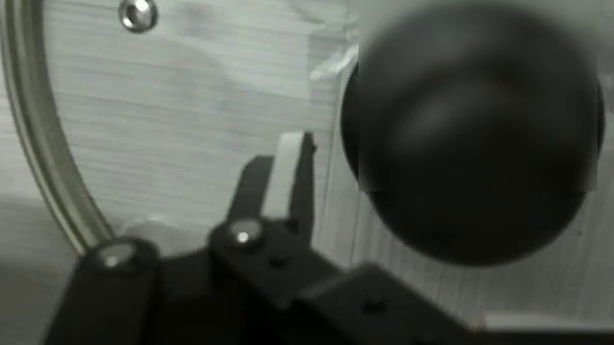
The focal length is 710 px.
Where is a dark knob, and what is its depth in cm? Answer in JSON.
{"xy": [478, 136], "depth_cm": 15.4}
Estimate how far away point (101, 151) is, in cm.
21.6
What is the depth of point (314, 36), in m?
0.199
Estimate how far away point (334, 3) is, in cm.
19.5
